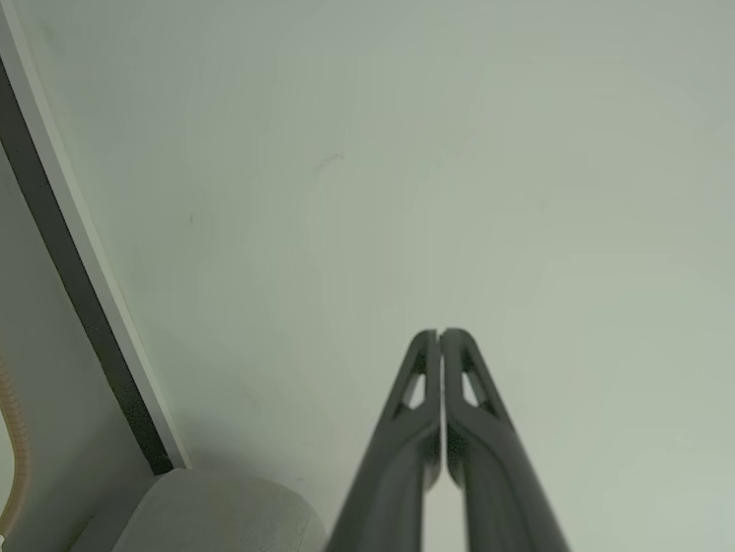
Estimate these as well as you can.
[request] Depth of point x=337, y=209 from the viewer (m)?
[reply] about 0.59 m
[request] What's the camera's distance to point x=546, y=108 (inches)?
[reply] about 20 in
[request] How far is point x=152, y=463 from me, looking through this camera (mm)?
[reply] about 862 mm
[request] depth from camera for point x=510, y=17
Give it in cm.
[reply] about 46 cm
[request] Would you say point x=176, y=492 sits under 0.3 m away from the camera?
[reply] no
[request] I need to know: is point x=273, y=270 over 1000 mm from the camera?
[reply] no
